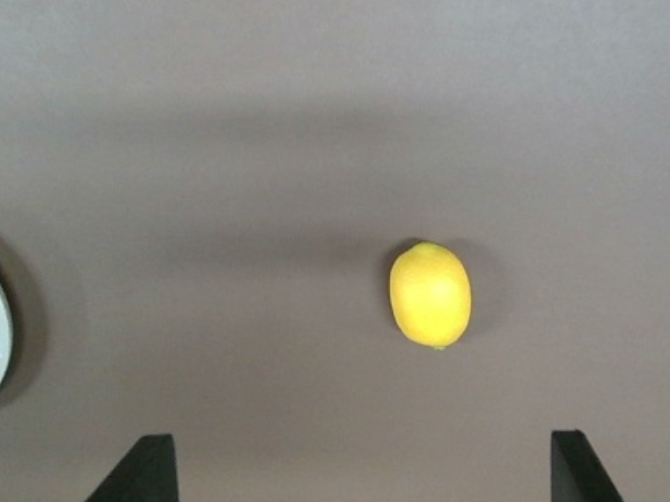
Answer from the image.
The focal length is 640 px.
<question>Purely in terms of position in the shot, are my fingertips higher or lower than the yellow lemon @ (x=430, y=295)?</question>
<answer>Lower.</answer>
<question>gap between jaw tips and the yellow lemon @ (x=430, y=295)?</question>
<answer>Roughly 310 millimetres.</answer>
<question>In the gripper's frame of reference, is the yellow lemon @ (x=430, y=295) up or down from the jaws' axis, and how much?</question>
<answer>Down by 40 millimetres.</answer>
